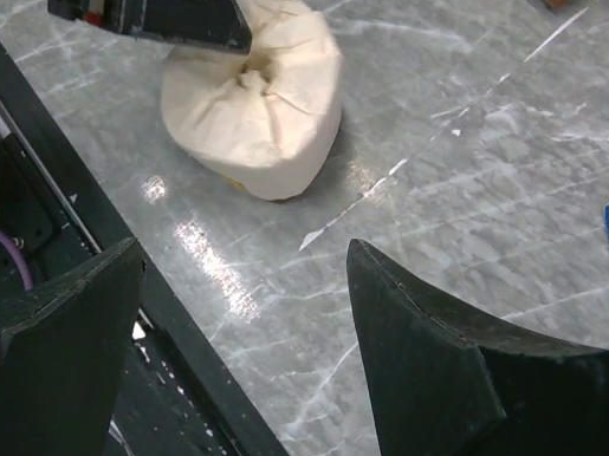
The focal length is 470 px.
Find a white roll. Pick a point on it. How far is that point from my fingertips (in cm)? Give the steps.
Where the fingertips would meet: pixel (242, 251), depth ≈ 14.9 cm
White roll: pixel (257, 116), depth ≈ 27.1 cm
Forward = object depth − fingertip depth = 27.1 − 14.9 = 12.2 cm
Right of the fingertips ≈ 0.4 cm
Down from the fingertips ≈ -6.3 cm
Straight-line distance = √(forward² + right² + down²) = √(12.2² + 0.4² + (-6.3)²) = 13.7 cm
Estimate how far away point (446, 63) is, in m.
0.37
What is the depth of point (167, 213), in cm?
39.9
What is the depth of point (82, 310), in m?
0.10
